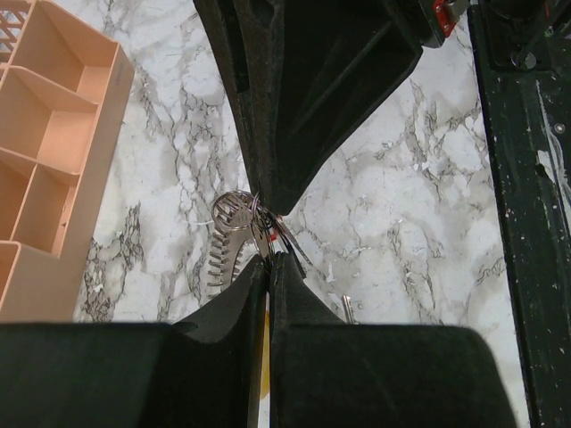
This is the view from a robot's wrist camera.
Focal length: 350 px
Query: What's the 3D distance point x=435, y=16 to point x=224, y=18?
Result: 63 mm
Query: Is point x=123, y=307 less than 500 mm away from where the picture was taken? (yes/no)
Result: yes
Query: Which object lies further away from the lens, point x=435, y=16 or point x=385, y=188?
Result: point x=385, y=188
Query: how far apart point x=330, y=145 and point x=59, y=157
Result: 328 mm
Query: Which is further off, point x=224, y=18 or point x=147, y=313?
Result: point x=147, y=313
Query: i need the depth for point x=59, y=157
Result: 349 mm
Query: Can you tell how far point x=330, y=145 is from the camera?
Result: 137 mm
